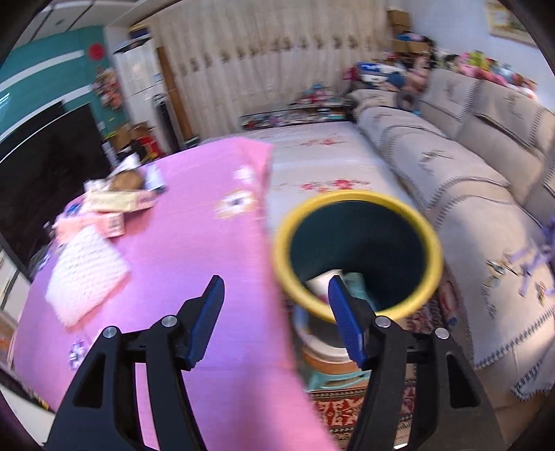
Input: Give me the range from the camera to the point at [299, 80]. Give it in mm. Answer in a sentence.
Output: The point at [299, 80] is at a depth of 2203 mm.
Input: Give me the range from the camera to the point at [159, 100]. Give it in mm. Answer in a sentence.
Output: The point at [159, 100] is at a depth of 1797 mm.
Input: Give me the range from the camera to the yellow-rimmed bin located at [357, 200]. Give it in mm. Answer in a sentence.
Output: The yellow-rimmed bin located at [357, 200] is at a depth of 339 mm.
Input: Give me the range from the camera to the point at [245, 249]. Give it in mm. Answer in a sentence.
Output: The point at [245, 249] is at a depth of 234 mm.
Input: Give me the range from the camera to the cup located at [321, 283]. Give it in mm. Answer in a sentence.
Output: The cup located at [321, 283] is at a depth of 386 mm.
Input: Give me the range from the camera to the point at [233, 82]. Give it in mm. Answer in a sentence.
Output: The point at [233, 82] is at a depth of 2234 mm.
